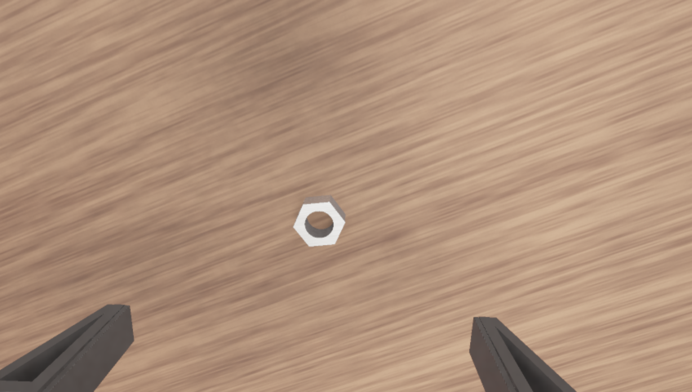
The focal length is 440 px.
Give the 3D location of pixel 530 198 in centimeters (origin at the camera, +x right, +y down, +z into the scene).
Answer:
(8.1, 0.1, 19.1)

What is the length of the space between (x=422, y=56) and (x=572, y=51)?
0.194 ft

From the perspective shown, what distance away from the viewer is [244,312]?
0.212 meters

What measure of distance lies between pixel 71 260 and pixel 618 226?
251 mm

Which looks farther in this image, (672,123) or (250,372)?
(250,372)

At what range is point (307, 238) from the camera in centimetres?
18.8

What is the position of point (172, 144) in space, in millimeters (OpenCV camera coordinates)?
(-74, -22, 187)

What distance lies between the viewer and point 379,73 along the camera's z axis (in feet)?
0.577

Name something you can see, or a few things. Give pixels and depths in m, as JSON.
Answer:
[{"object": "nut", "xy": [315, 233], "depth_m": 0.192}]

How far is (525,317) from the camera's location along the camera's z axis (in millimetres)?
210

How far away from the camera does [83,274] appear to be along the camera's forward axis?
207 mm

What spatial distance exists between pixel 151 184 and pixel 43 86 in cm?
5.7

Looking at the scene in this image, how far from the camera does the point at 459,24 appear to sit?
6.68 inches

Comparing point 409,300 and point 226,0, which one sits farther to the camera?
point 409,300

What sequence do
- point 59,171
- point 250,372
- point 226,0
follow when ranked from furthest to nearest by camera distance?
point 250,372 > point 59,171 > point 226,0

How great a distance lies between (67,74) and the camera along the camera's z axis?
0.585ft

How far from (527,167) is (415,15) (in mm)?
79

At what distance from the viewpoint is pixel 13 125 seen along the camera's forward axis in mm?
185
